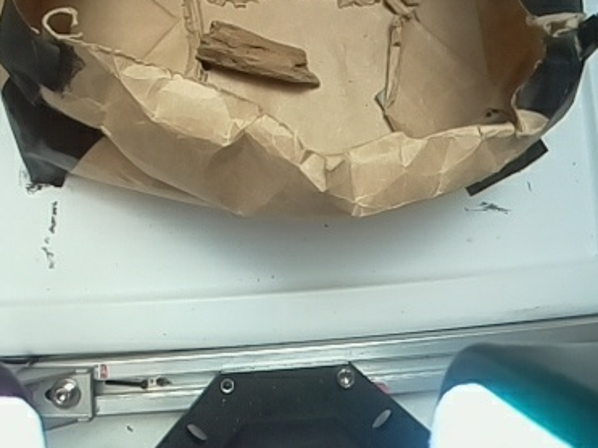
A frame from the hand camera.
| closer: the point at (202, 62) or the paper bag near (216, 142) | The paper bag near (216, 142) |
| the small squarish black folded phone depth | Not found |
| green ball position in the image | Green ball not visible |
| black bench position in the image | Not in this picture |
